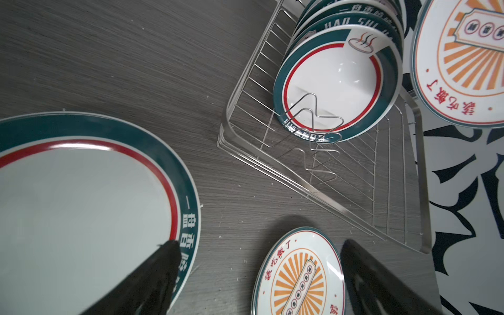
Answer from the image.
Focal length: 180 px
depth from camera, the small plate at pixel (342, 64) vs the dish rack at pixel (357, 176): closer
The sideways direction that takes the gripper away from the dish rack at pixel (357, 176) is left.
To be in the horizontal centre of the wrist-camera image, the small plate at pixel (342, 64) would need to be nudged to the left.
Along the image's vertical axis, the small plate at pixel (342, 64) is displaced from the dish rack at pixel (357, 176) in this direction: up.
